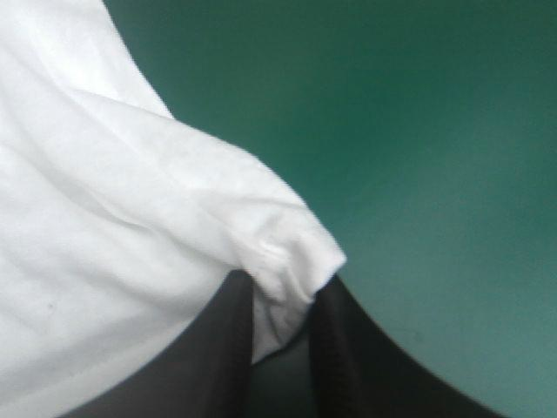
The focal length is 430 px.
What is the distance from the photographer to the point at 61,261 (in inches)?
5.04

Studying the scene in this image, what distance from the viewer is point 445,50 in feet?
0.533

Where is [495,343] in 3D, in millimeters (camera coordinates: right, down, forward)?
(60, 43, 120)

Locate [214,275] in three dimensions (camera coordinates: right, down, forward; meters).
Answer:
(-0.018, 0.025, 0.125)

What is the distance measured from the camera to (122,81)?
0.159 meters

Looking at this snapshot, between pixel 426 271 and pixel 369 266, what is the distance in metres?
0.017

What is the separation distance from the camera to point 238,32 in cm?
17.0

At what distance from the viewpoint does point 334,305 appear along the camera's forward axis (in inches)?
3.85

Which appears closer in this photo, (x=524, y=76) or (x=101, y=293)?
(x=101, y=293)

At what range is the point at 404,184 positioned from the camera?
0.141 m

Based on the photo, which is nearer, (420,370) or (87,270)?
(420,370)

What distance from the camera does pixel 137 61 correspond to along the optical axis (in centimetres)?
16.7

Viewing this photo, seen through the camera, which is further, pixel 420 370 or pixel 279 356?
pixel 279 356

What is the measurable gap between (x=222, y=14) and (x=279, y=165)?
0.073 metres

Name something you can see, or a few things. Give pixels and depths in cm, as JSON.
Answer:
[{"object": "T-shirt", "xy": [104, 227], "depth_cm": 13.2}]

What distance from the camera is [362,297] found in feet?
0.416

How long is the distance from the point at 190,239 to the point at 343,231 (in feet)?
0.155

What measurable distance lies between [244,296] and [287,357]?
0.031m
